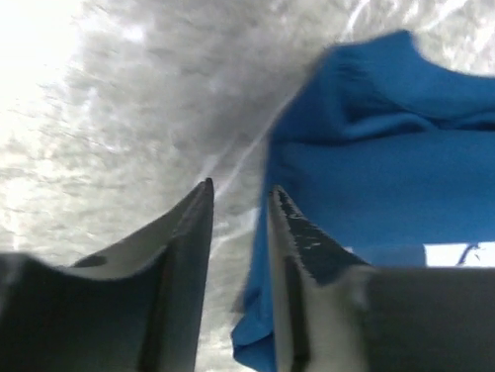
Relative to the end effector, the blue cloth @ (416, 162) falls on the right.
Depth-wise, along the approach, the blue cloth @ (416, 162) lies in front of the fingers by 2.9 centimetres.
